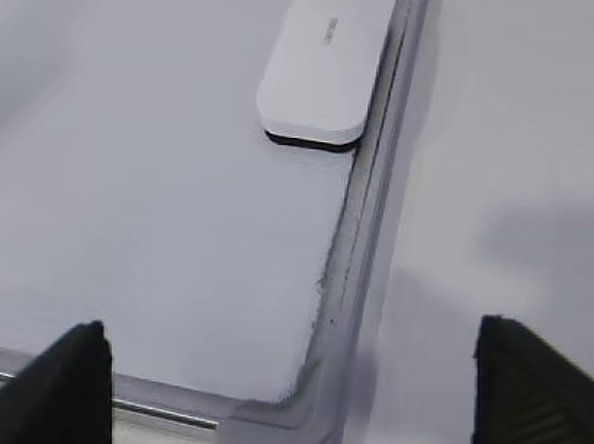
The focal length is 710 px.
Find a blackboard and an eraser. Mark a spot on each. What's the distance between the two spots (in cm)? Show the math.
Blackboard: at (121, 244), depth ≈ 36.9 cm
Eraser: at (326, 55), depth ≈ 40.1 cm
Gap across the image ≈ 15.0 cm
Depth gap = 40.1 - 36.9 = 3.2 cm
Straight-line distance = sqrt(gap across the image^2 + depth gap^2) = sqrt(15.0^2 + 3.2^2) = 15.3 cm
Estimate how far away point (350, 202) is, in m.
0.375
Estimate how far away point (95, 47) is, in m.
0.461
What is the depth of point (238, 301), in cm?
34.4
